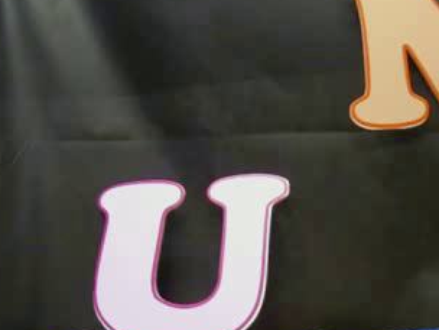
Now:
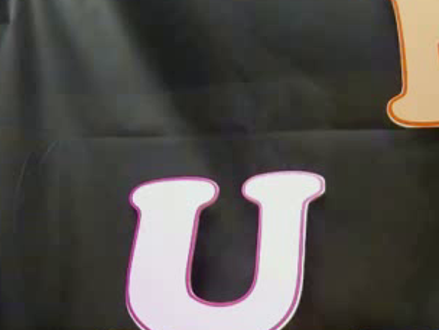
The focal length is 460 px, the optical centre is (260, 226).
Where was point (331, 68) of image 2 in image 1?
[296, 71]
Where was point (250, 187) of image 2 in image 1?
[216, 190]
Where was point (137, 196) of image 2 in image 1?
[106, 199]
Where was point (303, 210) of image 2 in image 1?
[268, 212]
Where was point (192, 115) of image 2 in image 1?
[160, 118]
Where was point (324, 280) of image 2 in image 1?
[290, 281]
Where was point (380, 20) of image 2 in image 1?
[345, 23]
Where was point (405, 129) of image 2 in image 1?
[368, 131]
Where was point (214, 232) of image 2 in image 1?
[180, 234]
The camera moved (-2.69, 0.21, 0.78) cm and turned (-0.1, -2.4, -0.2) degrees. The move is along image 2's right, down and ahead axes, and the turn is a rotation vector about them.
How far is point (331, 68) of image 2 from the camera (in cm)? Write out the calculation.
Same point in image 1: (296, 71)
Lens distortion: too large to triangulate
Estimated depth: about 72.6 cm
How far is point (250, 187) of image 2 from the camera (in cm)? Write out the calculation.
Same point in image 1: (216, 190)
Lens distortion: too large to triangulate
Estimated depth: about 77.0 cm
